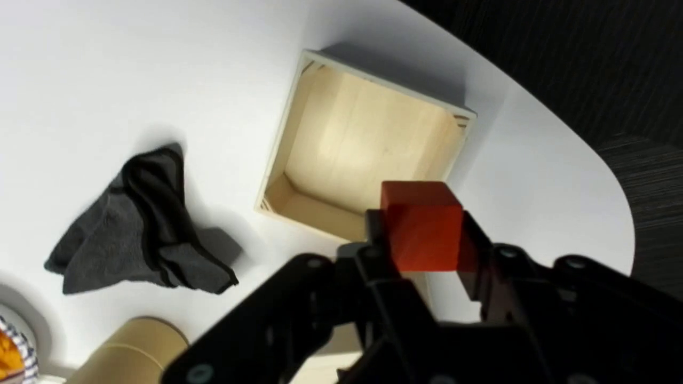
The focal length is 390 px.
Q1. What width must the gripper clear to close on the orange block?
[A] 5.7 inches
[B] 1.3 inches
[C] 2.7 inches
A1. B

